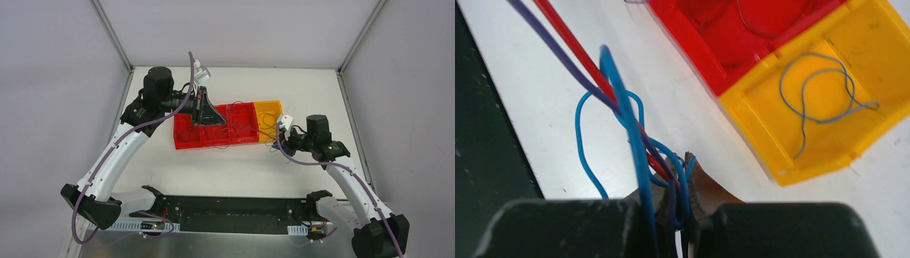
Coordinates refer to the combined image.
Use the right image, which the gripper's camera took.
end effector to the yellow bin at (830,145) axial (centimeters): 5.5
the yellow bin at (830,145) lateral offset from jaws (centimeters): right 15.6
